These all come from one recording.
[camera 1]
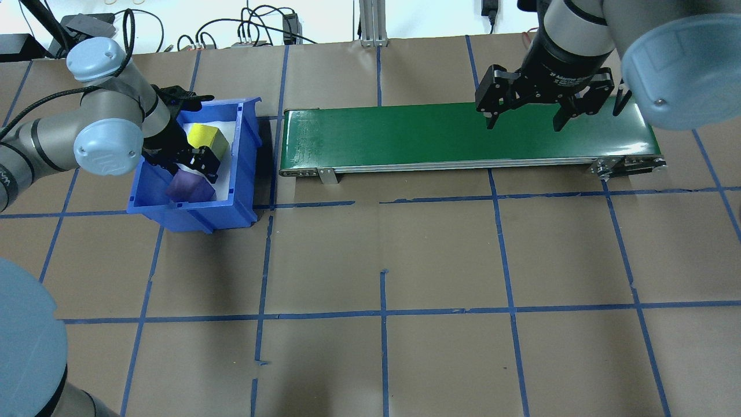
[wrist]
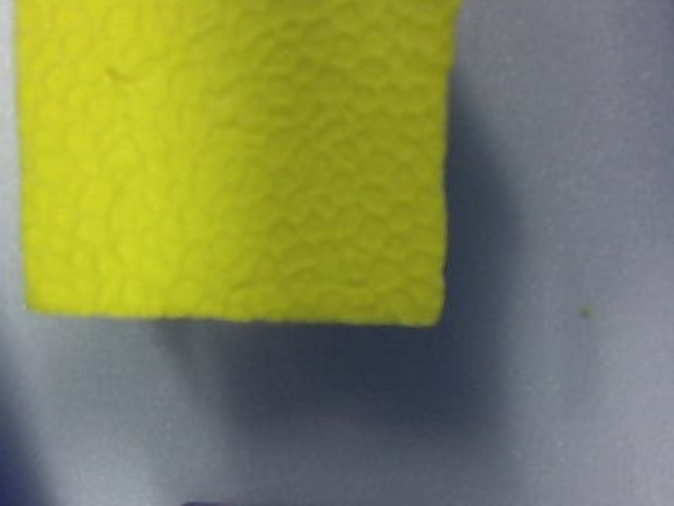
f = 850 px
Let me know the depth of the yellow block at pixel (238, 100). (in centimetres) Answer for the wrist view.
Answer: 11.6
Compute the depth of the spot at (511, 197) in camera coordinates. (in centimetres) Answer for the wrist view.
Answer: 18.5
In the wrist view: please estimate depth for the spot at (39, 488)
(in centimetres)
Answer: 18.8
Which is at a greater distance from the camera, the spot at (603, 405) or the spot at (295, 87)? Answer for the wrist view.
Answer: spot at (603, 405)
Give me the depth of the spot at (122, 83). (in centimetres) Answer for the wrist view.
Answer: 11.5
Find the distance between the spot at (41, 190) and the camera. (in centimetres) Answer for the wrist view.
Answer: 11.5
